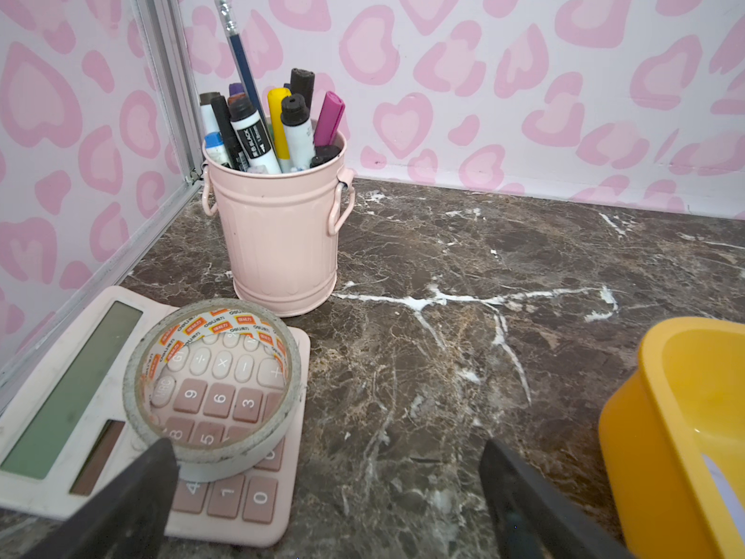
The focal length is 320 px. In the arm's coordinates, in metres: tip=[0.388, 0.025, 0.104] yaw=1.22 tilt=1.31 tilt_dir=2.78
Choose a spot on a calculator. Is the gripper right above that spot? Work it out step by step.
Calculator: pixel (61, 443)
Where the gripper would land: (320, 534)
Offset right in the picture: about -0.131 m
Offset up in the picture: about 0.028 m
Picture right, in the arm's axes = (cos(yaw), sin(yaw)) = (cos(1.22), sin(1.22)) = (0.344, 0.939)
Picture up, in the arm's axes = (-sin(yaw), cos(yaw)) = (-0.939, 0.344)
Move = offset right * picture right + offset up * picture up = -0.131 * (0.344, 0.939) + 0.028 * (-0.939, 0.344) = (-0.071, -0.113) m
New position = tip + move = (0.388, 0.025) + (-0.071, -0.113) = (0.317, -0.088) m
Distance to move = sqrt((-0.071)^2 + (-0.113)^2) = 0.133 m
Lined up (within 0.02 m)? 0.133 >= 0.02, so no
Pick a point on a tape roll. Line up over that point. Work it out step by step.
Tape roll: pixel (209, 317)
Where the gripper would land: (320, 534)
Offset right in the picture: about -0.072 m
Offset up in the picture: about 0.095 m
Picture right, in the arm's axes = (cos(yaw), sin(yaw)) = (cos(1.22), sin(1.22)) = (0.344, 0.939)
Picture up, in the arm's axes = (-sin(yaw), cos(yaw)) = (-0.939, 0.344)
Move = offset right * picture right + offset up * picture up = -0.072 * (0.344, 0.939) + 0.095 * (-0.939, 0.344) = (-0.114, -0.035) m
New position = tip + move = (0.388, 0.025) + (-0.114, -0.035) = (0.274, -0.010) m
Distance to move = sqrt((-0.114)^2 + (-0.035)^2) = 0.119 m
Already lined up (within 0.02 m)? 0.119 >= 0.02, so no
